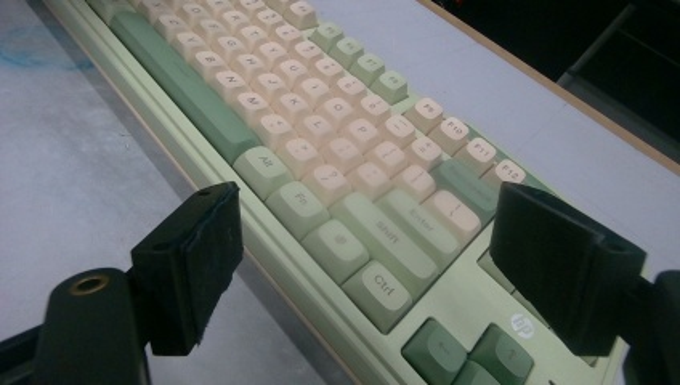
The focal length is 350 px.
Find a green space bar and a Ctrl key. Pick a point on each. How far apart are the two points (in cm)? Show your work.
Green space bar: at (199, 101), depth ≈ 16.3 cm
Ctrl key: at (379, 294), depth ≈ 12.6 cm
Offset in the image plane ≈ 11.3 cm
Depth offset = 16.3 - 12.6 = 3.7 cm
Straight-line distance = √(offset in the image plane² + depth offset²) = √(11.3² + 3.7²) = 11.9 cm
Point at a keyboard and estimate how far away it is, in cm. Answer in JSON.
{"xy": [279, 111], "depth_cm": 17.8}
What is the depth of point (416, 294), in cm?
13.5
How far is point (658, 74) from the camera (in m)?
1.24
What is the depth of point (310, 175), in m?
0.15
